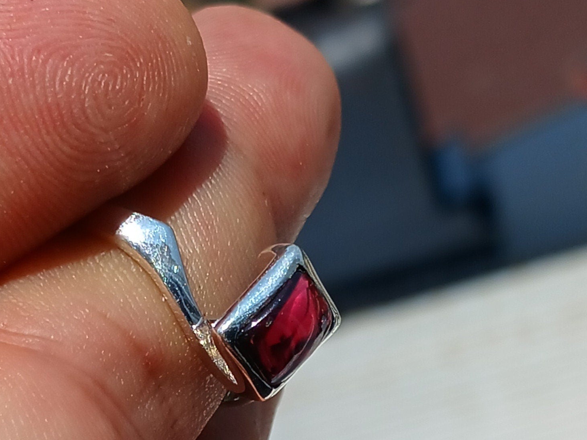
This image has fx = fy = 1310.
[request] What's the camera depth reading for the garnet stone? In centimeters, please.
[reply] Roughly 8.3 centimeters.
[request] The ring — depth? In centimeters, please.
[reply] Roughly 8.2 centimeters.
